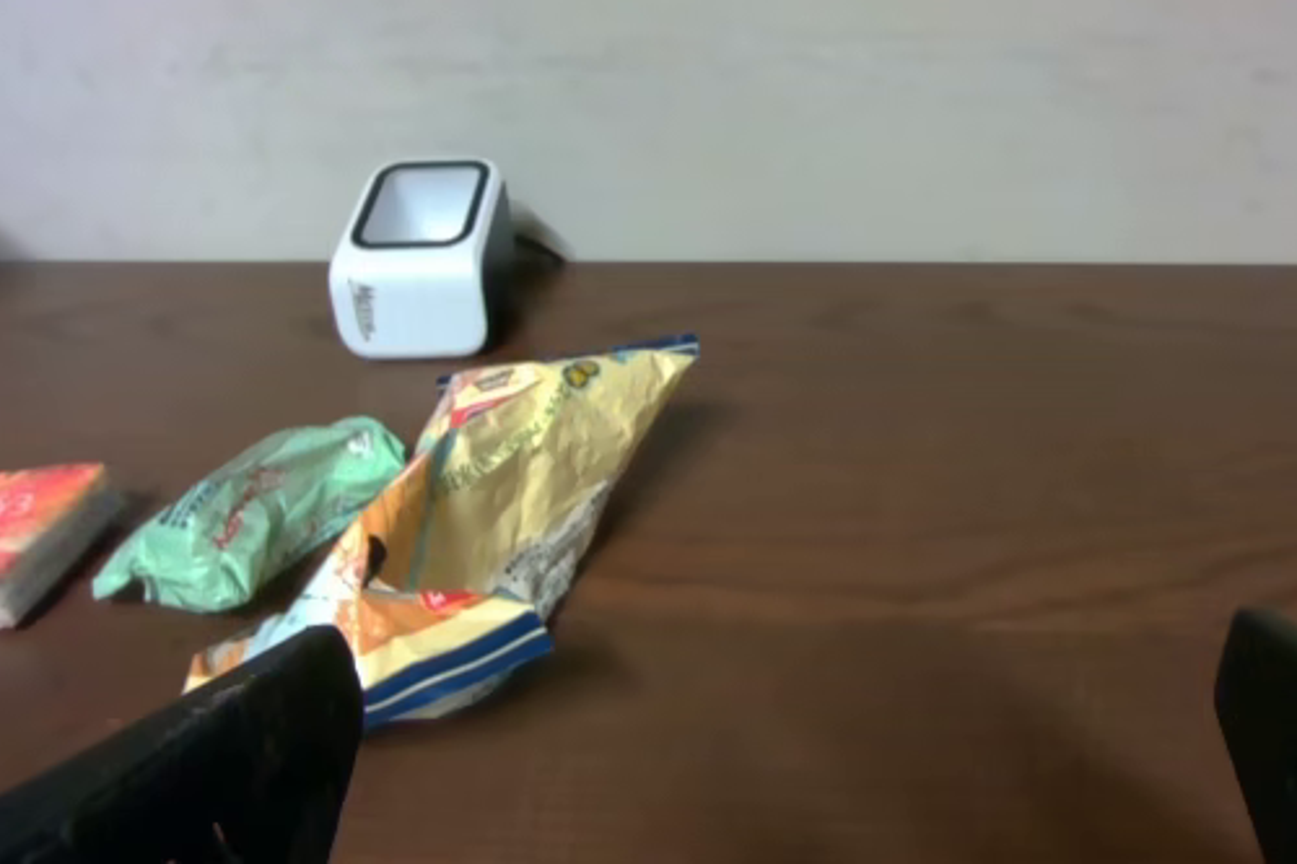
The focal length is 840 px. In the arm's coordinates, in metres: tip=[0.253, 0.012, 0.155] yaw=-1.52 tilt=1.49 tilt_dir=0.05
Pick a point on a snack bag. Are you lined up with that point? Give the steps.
Snack bag: at (527, 491)
Going straight down, the gripper lands: below the picture
Error right in the picture ≈ -0.105 m
Error up in the picture ≈ 0.209 m
Picture right, in the arm's axes = (cos(yaw), sin(yaw)) = (cos(-1.52), sin(-1.52)) = (0.051, -0.999)
Picture up, in the arm's axes = (-sin(yaw), cos(yaw)) = (0.999, 0.051)
Move = error right × picture right + error up × picture up = -0.105 × (0.051, -0.999) + 0.209 × (0.999, 0.051) = (0.203, 0.116) m
Target = tip + move = (0.253, 0.012) + (0.203, 0.116) = (0.456, 0.128) m
Length of the move = √(0.203² + 0.116²) = 0.234 m
Lined up (within 0.02 m)? 0.234 ≥ 0.02, so no
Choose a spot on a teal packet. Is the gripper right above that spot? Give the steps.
Teal packet: at (284, 496)
Going straight down, the gripper lands: below the picture
Error right in the picture ≈ -0.206 m
Error up in the picture ≈ 0.210 m
Picture right, in the arm's axes = (cos(yaw), sin(yaw)) = (cos(-1.52), sin(-1.52)) = (0.051, -0.999)
Picture up, in the arm's axes = (-sin(yaw), cos(yaw)) = (0.999, 0.051)
Move = error right × picture right + error up × picture up = -0.206 × (0.051, -0.999) + 0.210 × (0.999, 0.051) = (0.199, 0.217) m
Target = tip + move = (0.253, 0.012) + (0.199, 0.217) = (0.452, 0.229) m
Length of the move = √(0.199² + 0.217²) = 0.294 m
Lined up (within 0.02 m)? 0.294 ≥ 0.02, so no
